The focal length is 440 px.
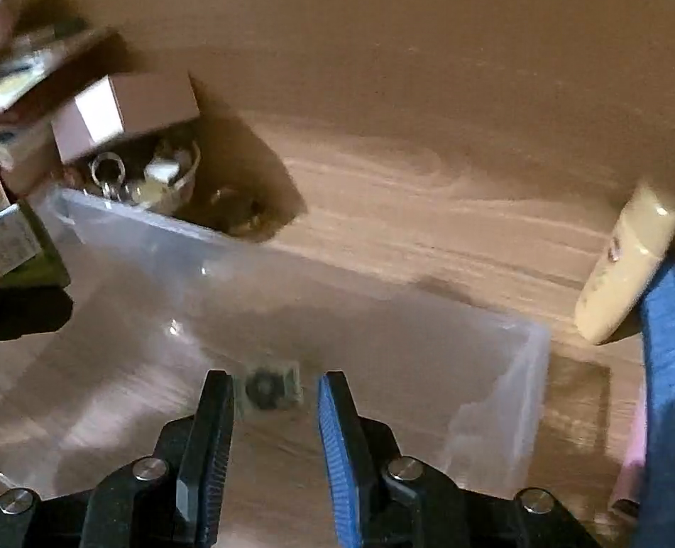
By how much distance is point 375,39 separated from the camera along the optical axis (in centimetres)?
21.2

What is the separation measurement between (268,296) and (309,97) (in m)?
0.127

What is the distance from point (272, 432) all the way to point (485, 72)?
211 mm

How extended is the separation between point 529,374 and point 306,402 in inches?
4.37

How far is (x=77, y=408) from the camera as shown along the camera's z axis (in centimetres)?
19.9

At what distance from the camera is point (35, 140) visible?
22.7 centimetres

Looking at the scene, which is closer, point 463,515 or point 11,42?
point 463,515

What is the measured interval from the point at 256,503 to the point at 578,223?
236mm

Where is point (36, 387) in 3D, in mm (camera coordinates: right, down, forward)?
(-171, 67, 204)

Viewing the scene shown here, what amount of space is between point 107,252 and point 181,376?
8.8 cm

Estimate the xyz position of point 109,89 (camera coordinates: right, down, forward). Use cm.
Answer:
(-12.2, -10.4, 20.3)

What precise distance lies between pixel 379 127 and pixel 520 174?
0.088 meters

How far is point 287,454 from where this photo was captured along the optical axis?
191 millimetres

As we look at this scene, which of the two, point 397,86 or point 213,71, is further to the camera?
point 213,71

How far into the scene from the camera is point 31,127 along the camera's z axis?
0.721 feet

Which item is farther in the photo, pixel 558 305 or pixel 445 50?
pixel 558 305

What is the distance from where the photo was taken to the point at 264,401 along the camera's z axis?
0.669 ft

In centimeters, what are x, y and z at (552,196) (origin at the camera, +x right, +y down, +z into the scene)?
(13.0, -4.5, 23.8)

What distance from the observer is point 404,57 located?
0.215 meters

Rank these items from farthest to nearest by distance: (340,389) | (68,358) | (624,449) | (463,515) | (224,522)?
(68,358)
(624,449)
(224,522)
(340,389)
(463,515)

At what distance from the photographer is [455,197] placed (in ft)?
0.866

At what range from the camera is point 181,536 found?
58 mm

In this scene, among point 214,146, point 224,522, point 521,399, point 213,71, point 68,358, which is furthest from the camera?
point 214,146
